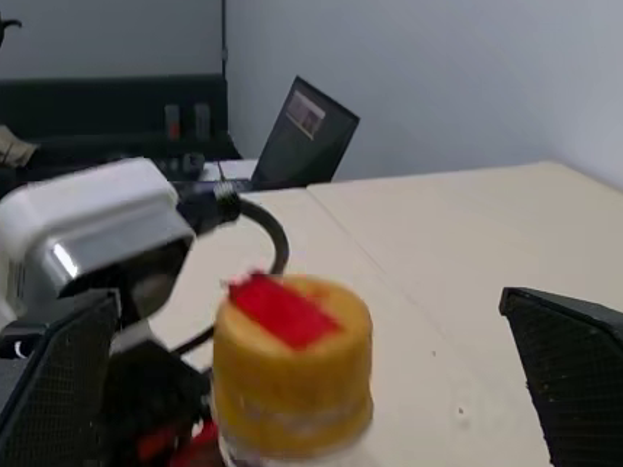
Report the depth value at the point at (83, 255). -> ~12.7cm
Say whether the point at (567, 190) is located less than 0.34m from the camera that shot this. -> No
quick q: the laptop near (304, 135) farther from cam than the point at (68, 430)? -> Yes
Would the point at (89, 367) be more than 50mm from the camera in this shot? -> Yes
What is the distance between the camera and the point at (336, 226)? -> ~65.2cm
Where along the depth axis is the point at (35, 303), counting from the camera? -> ~13.1cm
